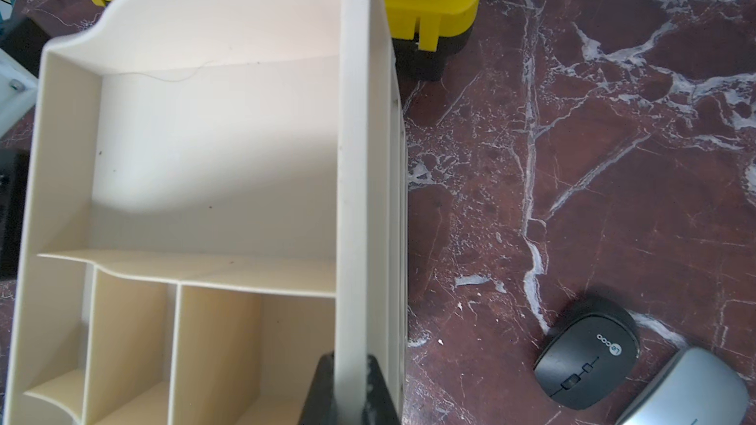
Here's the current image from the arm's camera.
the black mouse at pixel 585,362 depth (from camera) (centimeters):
29
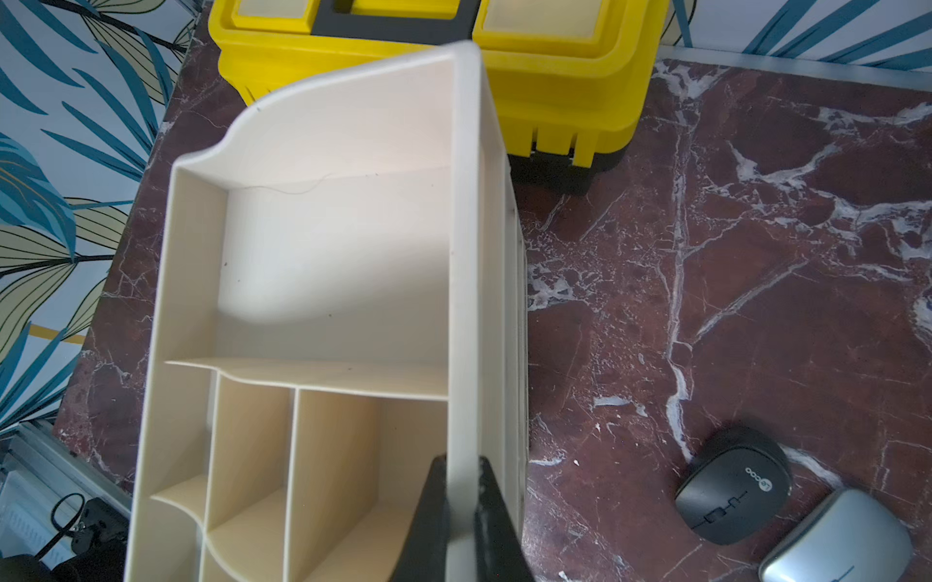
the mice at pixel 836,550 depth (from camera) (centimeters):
26
